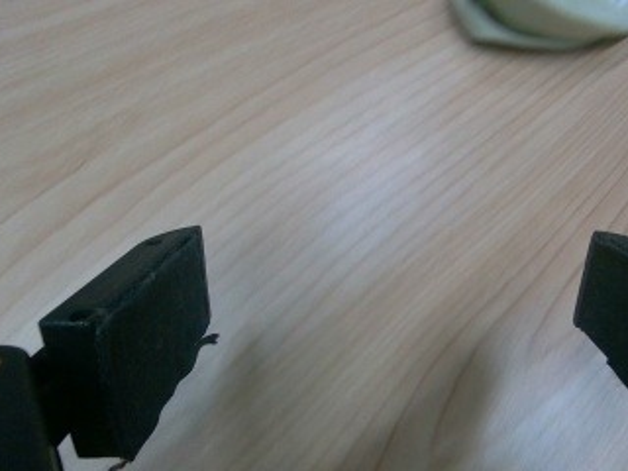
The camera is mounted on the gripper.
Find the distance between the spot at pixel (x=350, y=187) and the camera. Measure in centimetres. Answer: About 14.0 cm.
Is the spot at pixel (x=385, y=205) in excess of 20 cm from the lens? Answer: No.
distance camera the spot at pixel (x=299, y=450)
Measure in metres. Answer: About 0.104 m.
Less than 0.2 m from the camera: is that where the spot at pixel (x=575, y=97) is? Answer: Yes.
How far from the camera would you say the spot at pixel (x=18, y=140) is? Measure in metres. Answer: About 0.148 m.
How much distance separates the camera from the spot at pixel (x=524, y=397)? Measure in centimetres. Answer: About 10.8 cm.
